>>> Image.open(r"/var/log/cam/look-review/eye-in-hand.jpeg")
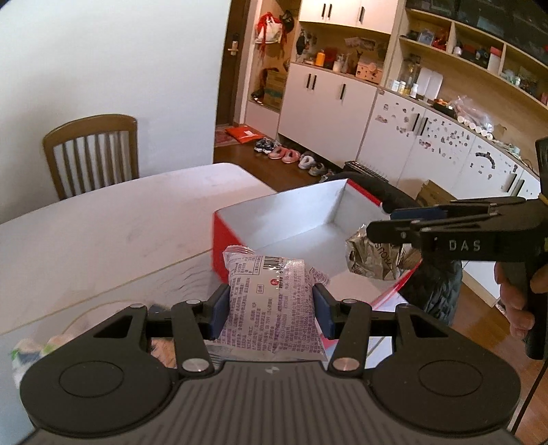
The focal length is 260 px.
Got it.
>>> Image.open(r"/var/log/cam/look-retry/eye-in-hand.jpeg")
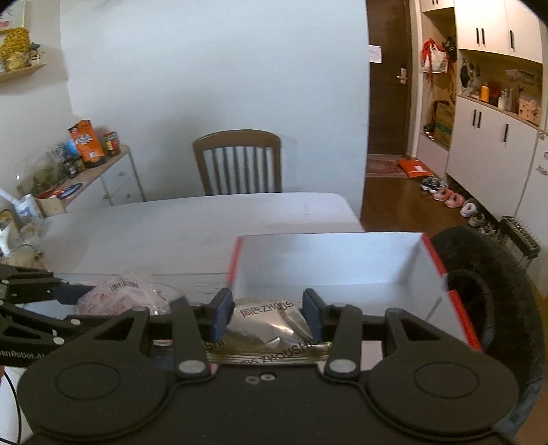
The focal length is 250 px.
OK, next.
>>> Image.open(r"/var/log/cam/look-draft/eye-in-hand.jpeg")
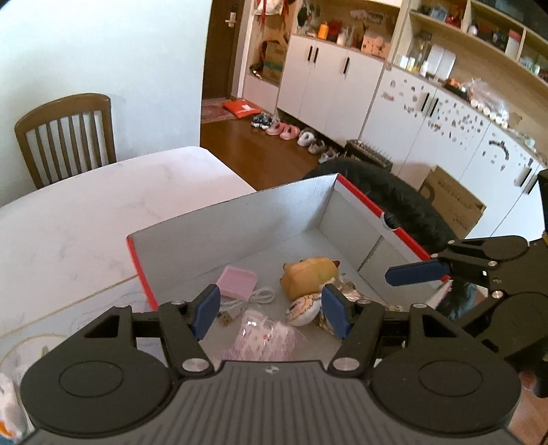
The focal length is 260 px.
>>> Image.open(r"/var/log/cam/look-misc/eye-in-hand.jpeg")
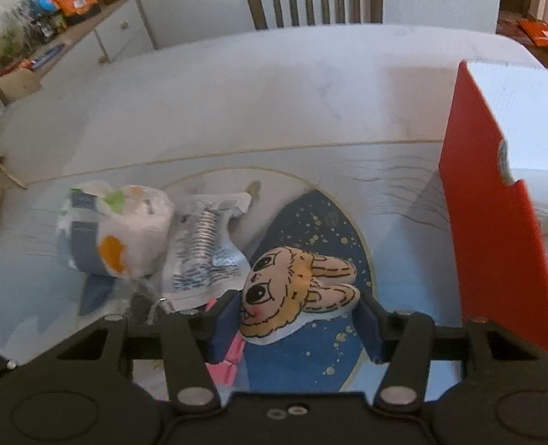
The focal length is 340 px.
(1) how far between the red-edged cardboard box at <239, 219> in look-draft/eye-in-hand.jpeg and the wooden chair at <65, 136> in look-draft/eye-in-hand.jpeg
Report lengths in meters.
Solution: 1.03
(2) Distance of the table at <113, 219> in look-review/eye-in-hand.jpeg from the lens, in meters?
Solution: 0.44
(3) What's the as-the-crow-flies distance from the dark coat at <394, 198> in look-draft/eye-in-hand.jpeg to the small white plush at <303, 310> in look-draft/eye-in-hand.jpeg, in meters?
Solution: 0.37
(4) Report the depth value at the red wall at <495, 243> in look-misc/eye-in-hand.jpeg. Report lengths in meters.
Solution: 0.15
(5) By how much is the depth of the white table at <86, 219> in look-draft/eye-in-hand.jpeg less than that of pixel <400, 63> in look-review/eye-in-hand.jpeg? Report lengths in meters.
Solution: 1.21
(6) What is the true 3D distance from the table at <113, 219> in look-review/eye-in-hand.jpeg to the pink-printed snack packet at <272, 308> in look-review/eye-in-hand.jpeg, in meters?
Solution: 0.44
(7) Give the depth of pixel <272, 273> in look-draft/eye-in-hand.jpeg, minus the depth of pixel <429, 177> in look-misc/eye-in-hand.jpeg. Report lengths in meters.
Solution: 0.06
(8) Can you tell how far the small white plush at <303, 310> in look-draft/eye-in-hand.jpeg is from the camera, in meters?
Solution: 0.26
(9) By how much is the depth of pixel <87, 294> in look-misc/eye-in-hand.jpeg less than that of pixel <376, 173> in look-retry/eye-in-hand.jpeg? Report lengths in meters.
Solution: 2.20
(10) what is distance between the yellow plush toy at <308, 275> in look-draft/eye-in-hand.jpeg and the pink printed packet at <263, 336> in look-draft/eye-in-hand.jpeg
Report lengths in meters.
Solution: 0.09
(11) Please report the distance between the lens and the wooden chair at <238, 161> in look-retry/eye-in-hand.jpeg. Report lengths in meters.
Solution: 1.29
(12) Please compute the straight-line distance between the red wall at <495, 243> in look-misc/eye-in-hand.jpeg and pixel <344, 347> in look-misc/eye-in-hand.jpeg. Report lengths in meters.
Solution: 0.12
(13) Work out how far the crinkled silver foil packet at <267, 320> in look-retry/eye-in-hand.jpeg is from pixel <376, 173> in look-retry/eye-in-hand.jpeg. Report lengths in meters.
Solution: 2.69
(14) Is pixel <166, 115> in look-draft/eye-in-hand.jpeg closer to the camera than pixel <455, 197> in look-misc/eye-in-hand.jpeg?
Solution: No.
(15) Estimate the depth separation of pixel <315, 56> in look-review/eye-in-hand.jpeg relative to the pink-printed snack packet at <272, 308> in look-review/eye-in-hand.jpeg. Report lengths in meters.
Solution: 2.05
